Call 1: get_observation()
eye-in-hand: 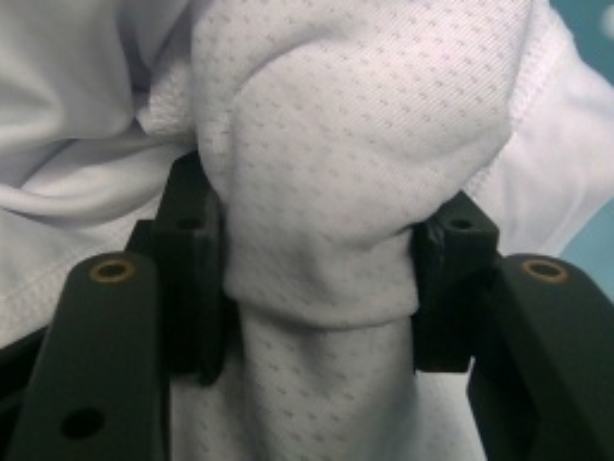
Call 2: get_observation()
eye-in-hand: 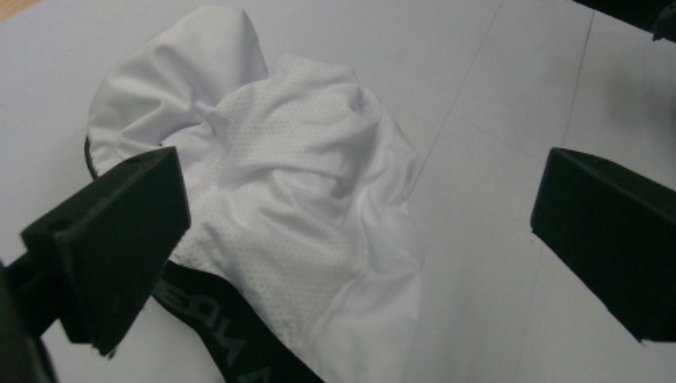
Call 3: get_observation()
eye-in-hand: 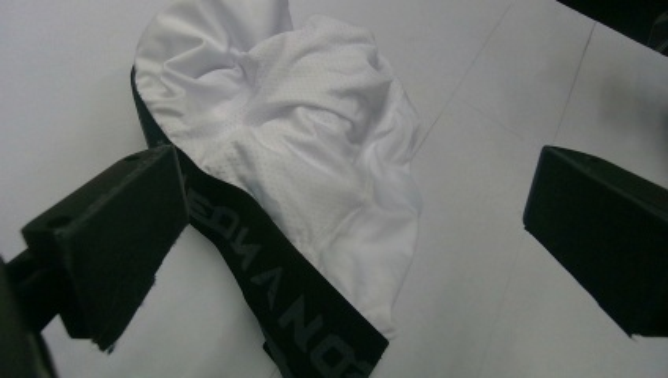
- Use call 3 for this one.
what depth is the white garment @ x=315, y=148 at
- I'd say 6.4 inches.
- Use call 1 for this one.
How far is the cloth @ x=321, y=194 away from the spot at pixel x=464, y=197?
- About 1.1 inches apart.
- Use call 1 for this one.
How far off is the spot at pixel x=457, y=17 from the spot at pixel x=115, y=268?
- It comes to 2.5 inches.
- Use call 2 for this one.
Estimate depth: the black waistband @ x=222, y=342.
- 5.6 inches, roughly.
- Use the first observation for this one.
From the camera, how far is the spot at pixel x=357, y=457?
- 3.2 inches, roughly.
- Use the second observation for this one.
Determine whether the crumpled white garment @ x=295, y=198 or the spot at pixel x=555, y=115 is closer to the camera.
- The crumpled white garment @ x=295, y=198 is closest.
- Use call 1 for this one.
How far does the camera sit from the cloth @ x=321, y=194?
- 3.1 inches from the camera.
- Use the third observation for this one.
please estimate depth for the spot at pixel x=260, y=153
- I'd say 6.1 inches.
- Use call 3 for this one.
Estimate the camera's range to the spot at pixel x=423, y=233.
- Looks like 8.6 inches.
